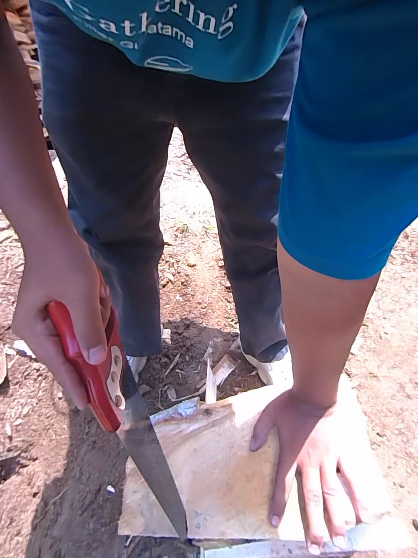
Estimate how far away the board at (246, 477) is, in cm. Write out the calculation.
Edges: (118, 527), (388, 495)
Real size ~ 41.5 cm
Apparent size = sqrt((388 - 118)**2 + (527 - 495)**2) = 272 px
Focal length ~ 270 px
Depth = focal length * real size / apparent size = 270 * 41.5 / 272 = 41.2 cm
